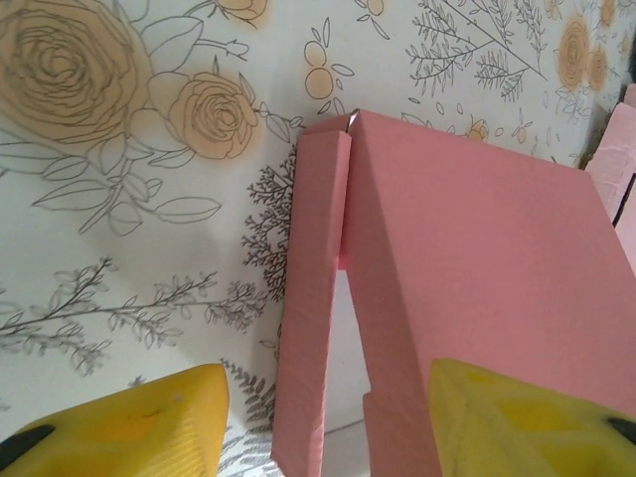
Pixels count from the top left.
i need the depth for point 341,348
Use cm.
about 17.4 centimeters
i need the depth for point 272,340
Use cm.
about 15.1 centimeters
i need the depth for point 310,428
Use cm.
about 13.6 centimeters
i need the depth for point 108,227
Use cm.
about 11.0 centimeters
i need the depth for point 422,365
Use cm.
about 10.8 centimeters
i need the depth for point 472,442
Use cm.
about 6.6 centimeters
